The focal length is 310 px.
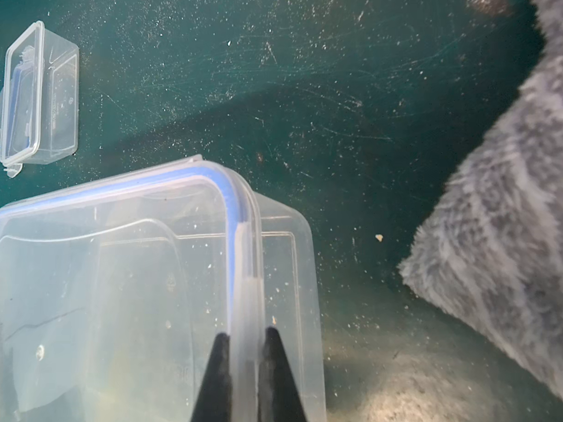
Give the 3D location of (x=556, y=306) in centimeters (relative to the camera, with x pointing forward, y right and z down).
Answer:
(10.9, 8.0, 2.6)

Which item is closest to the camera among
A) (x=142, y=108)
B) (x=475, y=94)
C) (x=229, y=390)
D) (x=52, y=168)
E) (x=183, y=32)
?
(x=229, y=390)

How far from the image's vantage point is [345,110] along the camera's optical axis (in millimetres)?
175

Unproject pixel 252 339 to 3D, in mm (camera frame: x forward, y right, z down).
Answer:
(90, -9, 33)

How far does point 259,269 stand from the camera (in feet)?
0.319

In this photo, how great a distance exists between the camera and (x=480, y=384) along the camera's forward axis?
151mm

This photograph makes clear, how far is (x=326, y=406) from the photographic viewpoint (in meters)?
0.179

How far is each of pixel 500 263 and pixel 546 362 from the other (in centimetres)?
3.4

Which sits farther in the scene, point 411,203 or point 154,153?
point 154,153

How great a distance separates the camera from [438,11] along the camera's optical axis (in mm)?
155

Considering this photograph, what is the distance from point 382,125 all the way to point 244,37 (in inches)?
4.41

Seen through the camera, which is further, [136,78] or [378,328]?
[136,78]

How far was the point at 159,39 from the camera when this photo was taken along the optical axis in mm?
246

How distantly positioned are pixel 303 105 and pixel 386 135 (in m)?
0.051

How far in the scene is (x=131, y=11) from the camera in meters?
0.265

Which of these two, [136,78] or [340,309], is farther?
[136,78]

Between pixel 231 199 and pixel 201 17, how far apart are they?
0.623 ft

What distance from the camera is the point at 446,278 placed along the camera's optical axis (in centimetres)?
12.2

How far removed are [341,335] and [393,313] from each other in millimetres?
29

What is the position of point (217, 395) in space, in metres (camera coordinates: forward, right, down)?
(0.072, -0.015, 0.038)

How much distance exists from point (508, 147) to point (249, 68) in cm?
15.3

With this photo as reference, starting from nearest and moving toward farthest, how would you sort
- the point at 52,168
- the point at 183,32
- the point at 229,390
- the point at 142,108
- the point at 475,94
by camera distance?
the point at 229,390 < the point at 475,94 < the point at 183,32 < the point at 142,108 < the point at 52,168

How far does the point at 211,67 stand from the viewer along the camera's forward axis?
0.219 m
